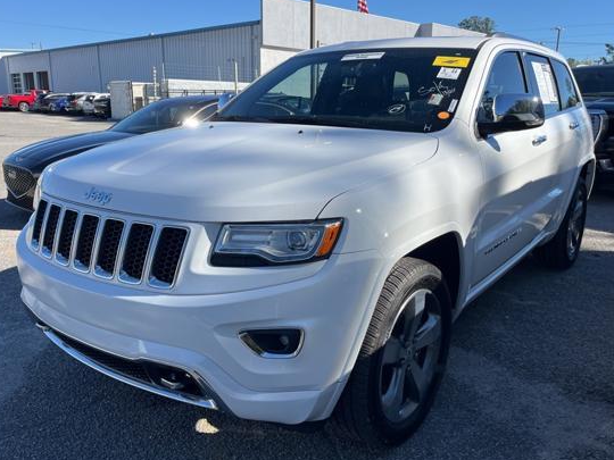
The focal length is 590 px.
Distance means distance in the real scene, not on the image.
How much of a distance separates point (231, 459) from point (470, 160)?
5.87 feet

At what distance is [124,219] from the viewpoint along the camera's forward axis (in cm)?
225

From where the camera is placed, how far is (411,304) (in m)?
2.51

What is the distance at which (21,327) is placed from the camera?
3.87m

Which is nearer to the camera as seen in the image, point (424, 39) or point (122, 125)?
point (424, 39)

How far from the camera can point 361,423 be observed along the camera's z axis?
233 cm

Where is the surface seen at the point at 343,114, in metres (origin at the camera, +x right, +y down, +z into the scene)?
(0.21, -0.67, 3.39)

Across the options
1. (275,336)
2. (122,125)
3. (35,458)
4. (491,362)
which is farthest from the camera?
(122,125)

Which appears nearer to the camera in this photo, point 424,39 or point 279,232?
point 279,232

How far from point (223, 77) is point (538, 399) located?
3517cm

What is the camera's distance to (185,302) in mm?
2029

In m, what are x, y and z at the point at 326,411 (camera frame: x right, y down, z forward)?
(0.07, 0.67, 2.17)

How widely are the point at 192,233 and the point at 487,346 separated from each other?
227 centimetres

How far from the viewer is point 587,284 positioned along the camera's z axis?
4776 mm

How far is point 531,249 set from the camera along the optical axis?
163 inches

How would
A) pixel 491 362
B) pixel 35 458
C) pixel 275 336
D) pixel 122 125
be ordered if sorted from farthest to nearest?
pixel 122 125 → pixel 491 362 → pixel 35 458 → pixel 275 336

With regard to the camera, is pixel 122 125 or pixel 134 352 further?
pixel 122 125

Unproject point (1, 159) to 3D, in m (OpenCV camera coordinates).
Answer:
(-6.41, -1.48, 12.50)

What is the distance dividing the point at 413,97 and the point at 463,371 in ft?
5.13

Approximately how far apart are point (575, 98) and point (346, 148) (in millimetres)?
3397

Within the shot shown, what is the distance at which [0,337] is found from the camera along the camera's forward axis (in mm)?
3720

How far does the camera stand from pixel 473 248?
2956 mm

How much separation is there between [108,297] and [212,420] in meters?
0.97
